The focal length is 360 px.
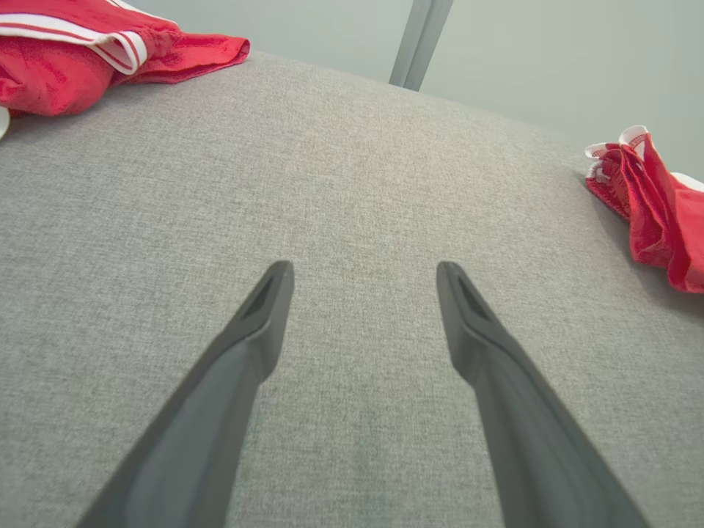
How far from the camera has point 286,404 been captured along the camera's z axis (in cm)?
14.4

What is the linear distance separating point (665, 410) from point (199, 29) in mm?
813

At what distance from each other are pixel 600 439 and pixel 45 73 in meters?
0.35

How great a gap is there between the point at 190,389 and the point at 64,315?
0.11 metres

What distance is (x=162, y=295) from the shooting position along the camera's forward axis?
6.12 inches

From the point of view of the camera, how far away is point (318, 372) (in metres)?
0.15

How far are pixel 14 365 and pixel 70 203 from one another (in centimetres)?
8.2

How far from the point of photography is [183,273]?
0.538 ft

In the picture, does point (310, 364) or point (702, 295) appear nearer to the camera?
point (310, 364)

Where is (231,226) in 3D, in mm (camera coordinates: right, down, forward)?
(-63, -20, 187)

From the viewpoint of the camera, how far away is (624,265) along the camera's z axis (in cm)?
25.3

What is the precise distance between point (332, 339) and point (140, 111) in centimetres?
20.1

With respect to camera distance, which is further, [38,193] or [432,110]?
[432,110]

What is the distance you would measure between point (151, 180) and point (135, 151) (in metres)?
0.03

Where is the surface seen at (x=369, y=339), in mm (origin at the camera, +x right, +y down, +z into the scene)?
(8, 35, 168)

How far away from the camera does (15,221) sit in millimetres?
158

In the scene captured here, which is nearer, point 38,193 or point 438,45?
point 38,193

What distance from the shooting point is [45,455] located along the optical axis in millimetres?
116

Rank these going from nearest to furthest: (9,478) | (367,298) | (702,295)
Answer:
(9,478)
(367,298)
(702,295)

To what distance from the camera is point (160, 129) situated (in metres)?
0.22

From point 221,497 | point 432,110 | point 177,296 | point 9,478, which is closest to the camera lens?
point 221,497

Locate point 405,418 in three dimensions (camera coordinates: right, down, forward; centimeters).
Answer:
(2.3, 6.5, 15.3)

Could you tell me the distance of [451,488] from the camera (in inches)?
5.65
